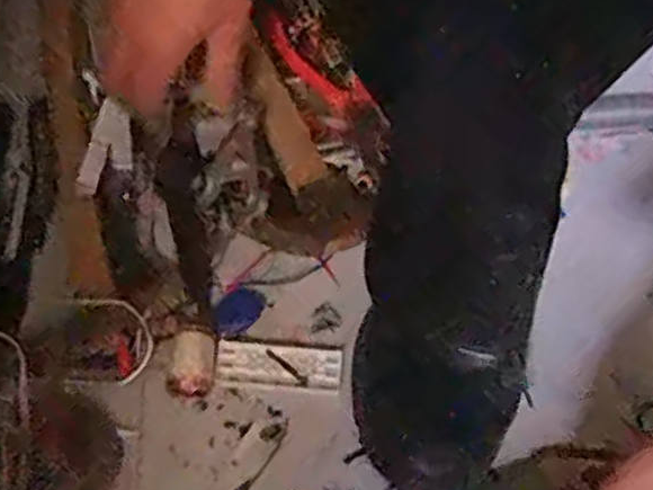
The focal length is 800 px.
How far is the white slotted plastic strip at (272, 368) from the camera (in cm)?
53.6
